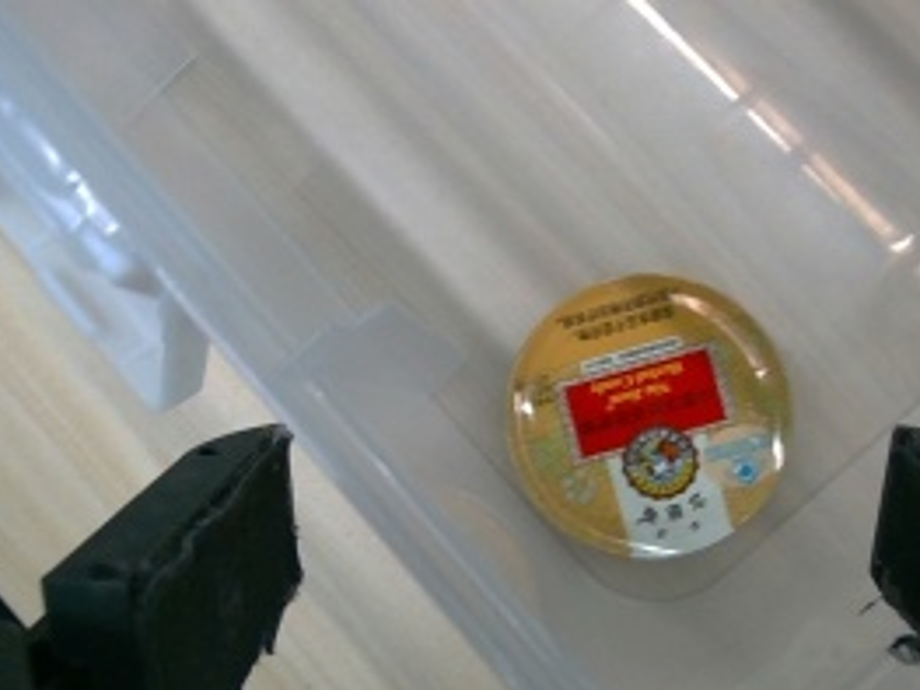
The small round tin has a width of 6.6 cm.
